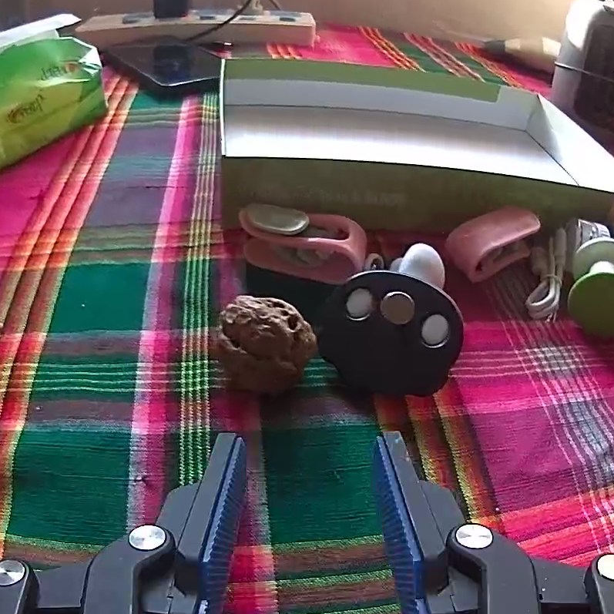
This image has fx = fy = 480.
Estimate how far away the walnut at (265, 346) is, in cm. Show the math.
Physical span ~ 3.0 cm
Endpoints: (214, 339), (315, 353)
Apparent span = sqrt((315 - 214)**2 + (353 - 339)**2) = 102 px
Distance from the camera = focal length * physical span / apparent span = 480 * 3.0 / 102 = 14.1 cm
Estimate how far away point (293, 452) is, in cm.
13.6
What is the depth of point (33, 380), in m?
0.140
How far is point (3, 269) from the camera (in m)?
0.174
